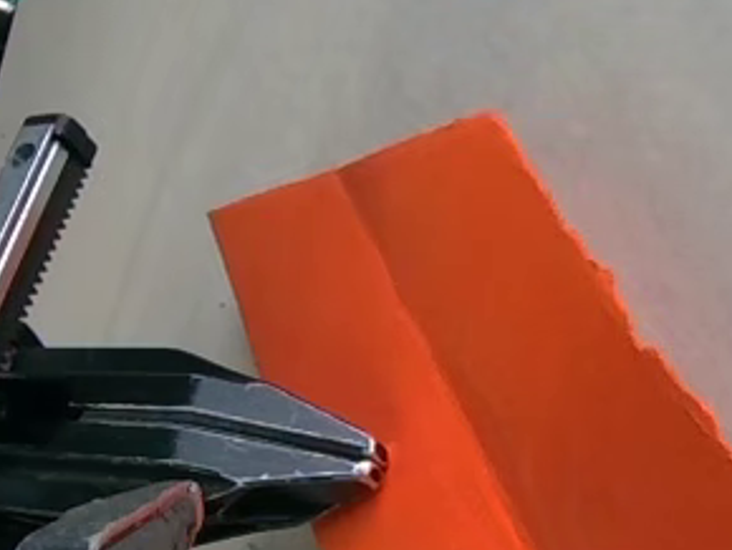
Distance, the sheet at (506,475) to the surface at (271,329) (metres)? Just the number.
0.063
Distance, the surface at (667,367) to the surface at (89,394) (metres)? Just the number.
0.094
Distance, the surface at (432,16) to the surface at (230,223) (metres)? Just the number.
0.056
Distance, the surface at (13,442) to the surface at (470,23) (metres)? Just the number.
0.109
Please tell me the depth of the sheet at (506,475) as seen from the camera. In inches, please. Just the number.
5.1
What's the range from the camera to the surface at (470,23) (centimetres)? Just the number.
18.6
